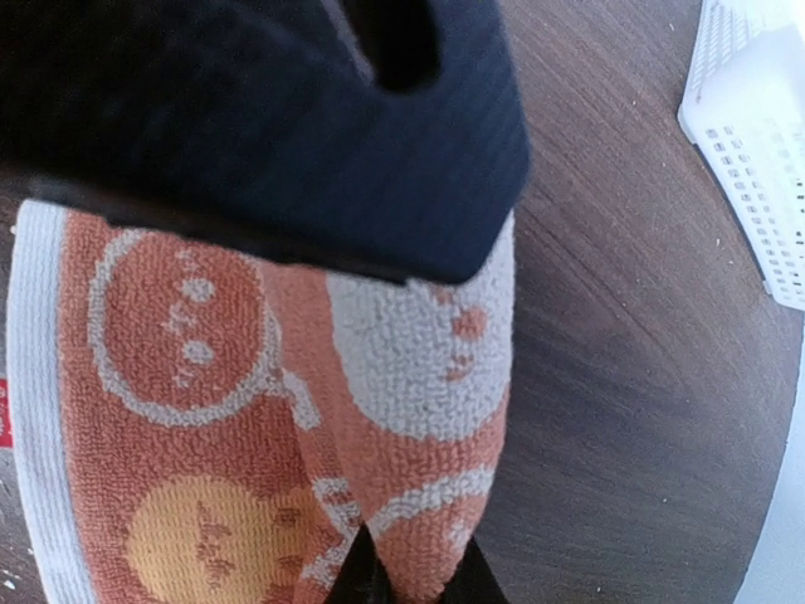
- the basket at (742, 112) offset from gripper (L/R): 18.2 cm to the right.
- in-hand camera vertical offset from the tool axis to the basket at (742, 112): 11.4 cm up.
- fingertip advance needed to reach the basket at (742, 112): 13.4 cm.
